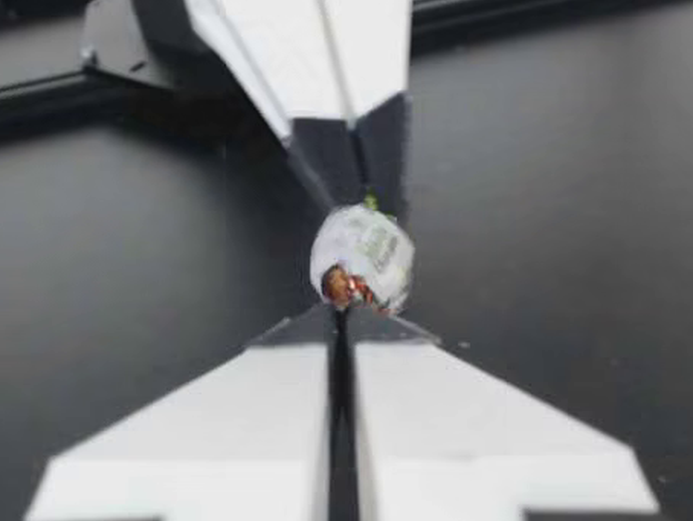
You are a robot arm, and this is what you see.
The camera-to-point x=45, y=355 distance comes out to 43.9 centimeters.
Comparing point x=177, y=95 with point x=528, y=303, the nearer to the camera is point x=528, y=303.
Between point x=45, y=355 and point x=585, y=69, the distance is 32.3 centimeters.
